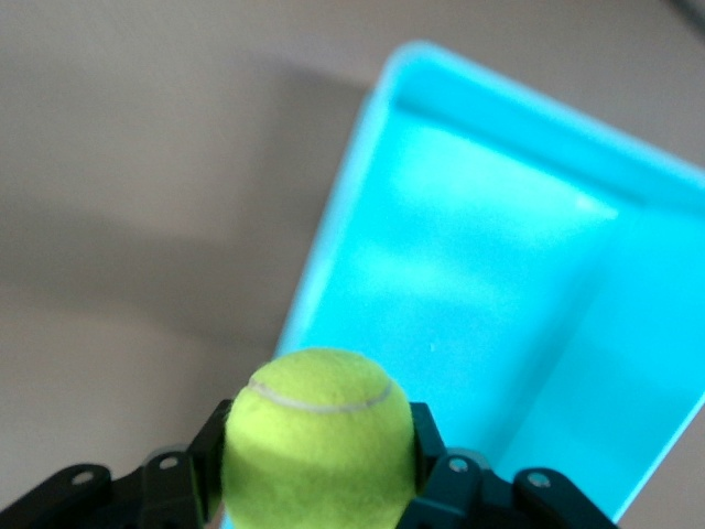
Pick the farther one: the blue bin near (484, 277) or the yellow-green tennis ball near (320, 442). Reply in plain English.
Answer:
In terms of distance to the camera, between the blue bin near (484, 277) and the yellow-green tennis ball near (320, 442) the larger belongs to the blue bin.
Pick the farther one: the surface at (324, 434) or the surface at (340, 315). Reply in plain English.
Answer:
In terms of distance to the camera, between the surface at (324, 434) and the surface at (340, 315) the larger belongs to the surface at (340, 315).
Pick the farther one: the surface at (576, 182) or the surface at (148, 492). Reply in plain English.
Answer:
In terms of distance to the camera, between the surface at (576, 182) and the surface at (148, 492) the larger belongs to the surface at (576, 182).
